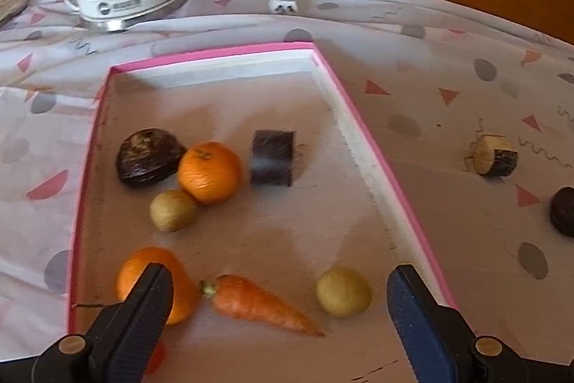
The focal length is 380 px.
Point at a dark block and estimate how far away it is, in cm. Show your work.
Pixel: (273, 157)
Opposite edges: (269, 186), (273, 130)
Size in the image = sqrt((273 - 269)^2 + (186 - 130)^2) = 56 px
Real size: about 3.6 cm
Distance = focal length * real size / size in the image = 380 * 3.6 / 56 = 24.4 cm
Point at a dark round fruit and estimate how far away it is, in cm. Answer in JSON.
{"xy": [571, 211], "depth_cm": 23.1}
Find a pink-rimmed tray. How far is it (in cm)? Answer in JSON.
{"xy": [383, 163], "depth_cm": 22.9}
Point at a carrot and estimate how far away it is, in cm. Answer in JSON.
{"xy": [260, 304], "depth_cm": 17.8}
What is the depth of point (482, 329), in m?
0.19
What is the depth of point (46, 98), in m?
0.31
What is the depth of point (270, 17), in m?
0.37
